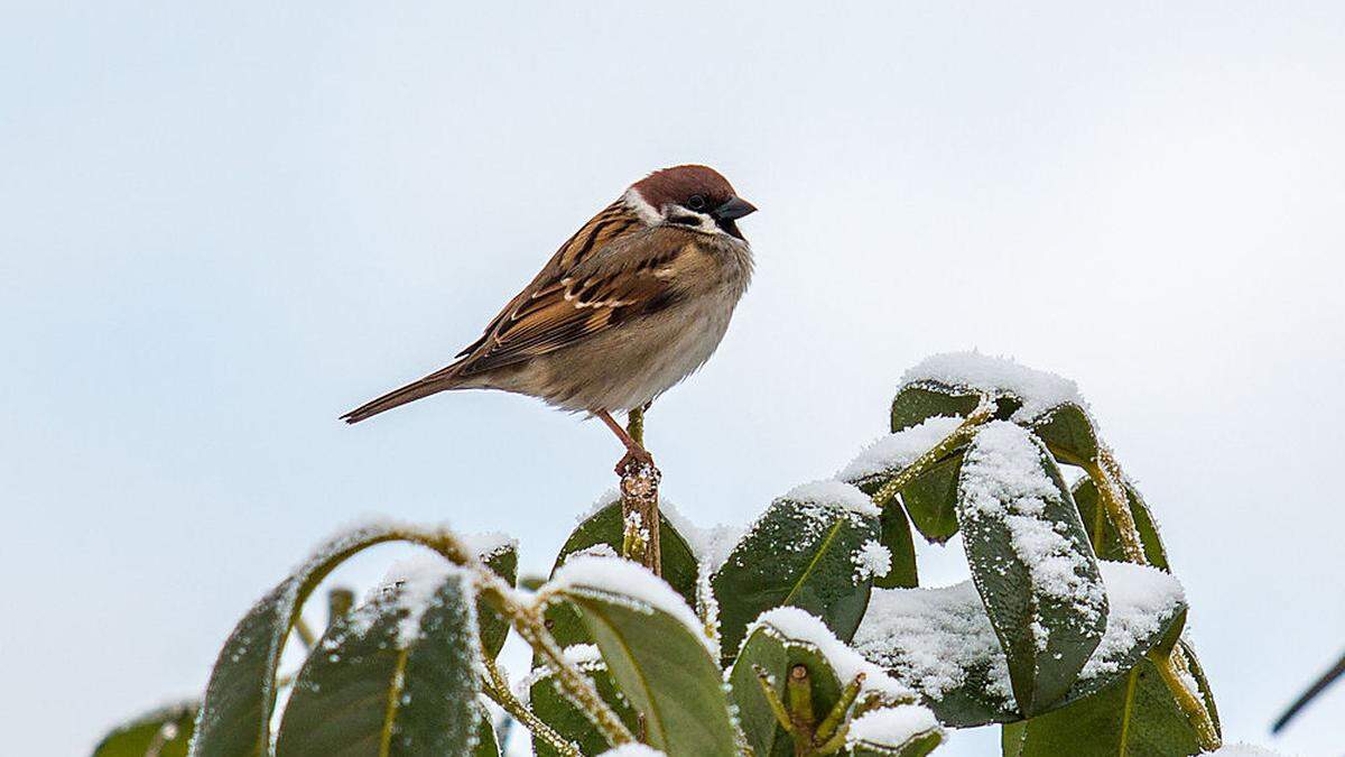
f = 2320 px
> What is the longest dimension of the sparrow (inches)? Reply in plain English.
It's 6 inches long.
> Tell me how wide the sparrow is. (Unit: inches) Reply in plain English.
It measures about 2 inches.
